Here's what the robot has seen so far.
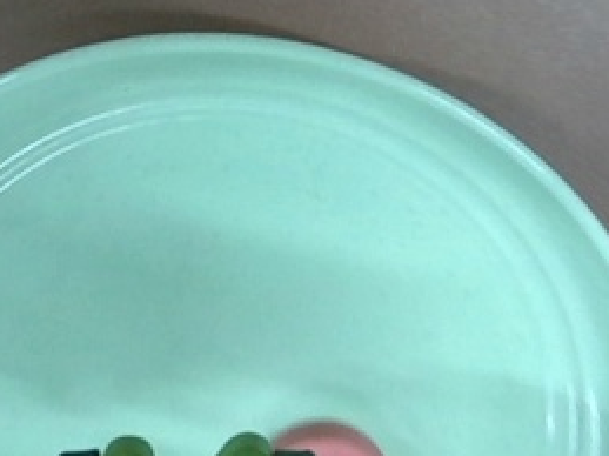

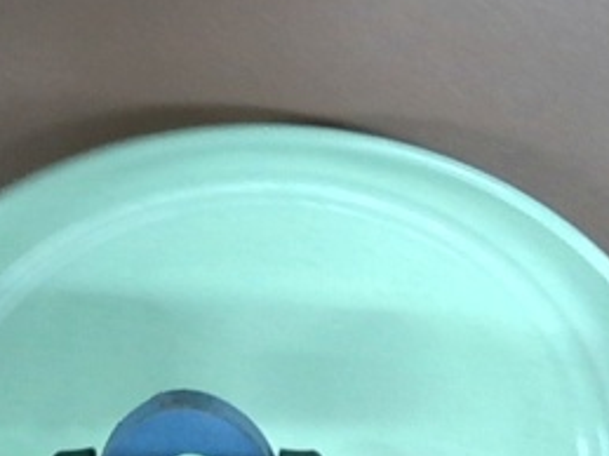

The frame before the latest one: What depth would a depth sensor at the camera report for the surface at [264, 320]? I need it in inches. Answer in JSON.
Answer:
{"estimate_in": 8.4}
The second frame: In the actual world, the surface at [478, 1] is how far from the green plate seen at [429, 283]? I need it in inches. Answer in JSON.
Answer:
{"estimate_in": 2.4}
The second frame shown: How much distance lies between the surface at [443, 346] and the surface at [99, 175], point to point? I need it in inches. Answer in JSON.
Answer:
{"estimate_in": 3.5}
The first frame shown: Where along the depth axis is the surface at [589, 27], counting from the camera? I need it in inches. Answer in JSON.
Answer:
{"estimate_in": 7.6}
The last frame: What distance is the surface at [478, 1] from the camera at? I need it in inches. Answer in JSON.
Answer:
{"estimate_in": 7.5}
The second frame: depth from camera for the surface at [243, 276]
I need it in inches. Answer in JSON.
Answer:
{"estimate_in": 8.0}
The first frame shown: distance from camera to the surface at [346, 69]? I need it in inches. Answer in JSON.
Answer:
{"estimate_in": 6.7}
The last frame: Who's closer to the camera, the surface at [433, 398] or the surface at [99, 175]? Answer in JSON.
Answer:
{"estimate": "surface at [99, 175]"}
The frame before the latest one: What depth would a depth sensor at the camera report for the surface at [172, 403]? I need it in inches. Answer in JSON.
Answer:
{"estimate_in": 8.7}
